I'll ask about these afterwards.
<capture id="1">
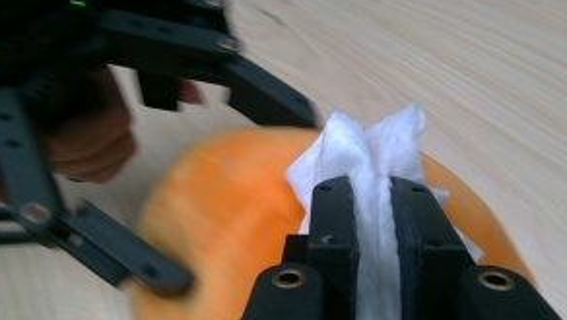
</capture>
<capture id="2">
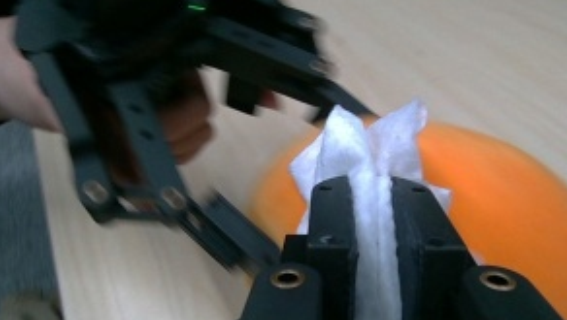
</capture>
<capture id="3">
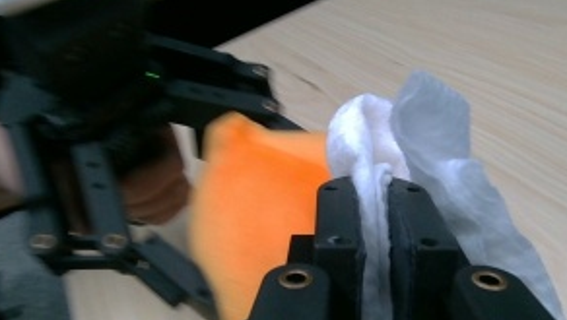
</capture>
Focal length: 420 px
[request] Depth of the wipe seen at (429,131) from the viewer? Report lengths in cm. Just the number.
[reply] 13.5
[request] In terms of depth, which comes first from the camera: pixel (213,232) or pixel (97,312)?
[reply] pixel (213,232)
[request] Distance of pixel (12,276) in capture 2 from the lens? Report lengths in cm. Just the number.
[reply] 105.3
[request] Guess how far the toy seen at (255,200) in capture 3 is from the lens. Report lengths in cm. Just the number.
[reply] 12.5
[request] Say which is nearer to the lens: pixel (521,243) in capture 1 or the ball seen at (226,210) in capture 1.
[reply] ball seen at (226,210) in capture 1
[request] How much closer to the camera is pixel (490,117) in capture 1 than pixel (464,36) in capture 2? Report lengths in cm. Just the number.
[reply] 17.6
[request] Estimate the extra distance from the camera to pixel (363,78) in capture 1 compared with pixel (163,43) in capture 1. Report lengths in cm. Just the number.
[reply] 14.4
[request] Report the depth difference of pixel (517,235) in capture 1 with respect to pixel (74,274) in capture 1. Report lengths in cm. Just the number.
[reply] -4.2
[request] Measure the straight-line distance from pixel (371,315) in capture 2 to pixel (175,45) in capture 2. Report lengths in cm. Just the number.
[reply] 12.9
